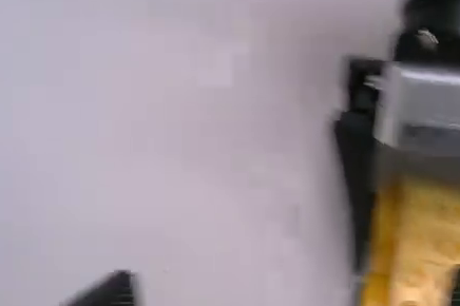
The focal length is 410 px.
fingertip plane to the studded yellow block at (432,227) (millimetres) = 74
left or right the studded yellow block at (432,227) = right
